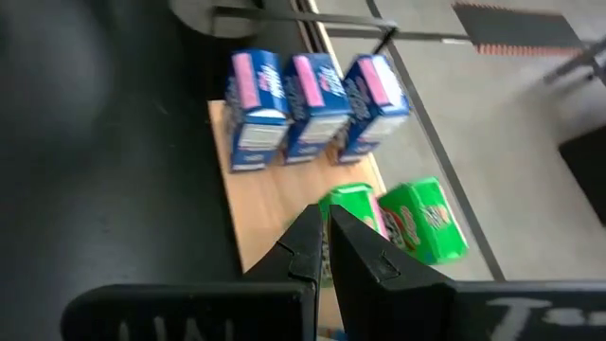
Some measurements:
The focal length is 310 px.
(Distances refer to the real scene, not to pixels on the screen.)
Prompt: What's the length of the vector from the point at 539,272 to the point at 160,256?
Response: ~6.2 ft

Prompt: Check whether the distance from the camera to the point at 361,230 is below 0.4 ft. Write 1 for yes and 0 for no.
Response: 1

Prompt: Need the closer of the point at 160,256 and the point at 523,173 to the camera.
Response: the point at 160,256

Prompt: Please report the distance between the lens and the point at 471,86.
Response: ~6.5 ft

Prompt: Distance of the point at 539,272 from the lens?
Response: ~5.1 ft

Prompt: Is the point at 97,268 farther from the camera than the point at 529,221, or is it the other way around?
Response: the point at 529,221

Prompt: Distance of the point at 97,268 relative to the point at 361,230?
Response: ~1.1 ft

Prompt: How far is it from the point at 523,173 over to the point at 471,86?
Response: ~2.1 ft

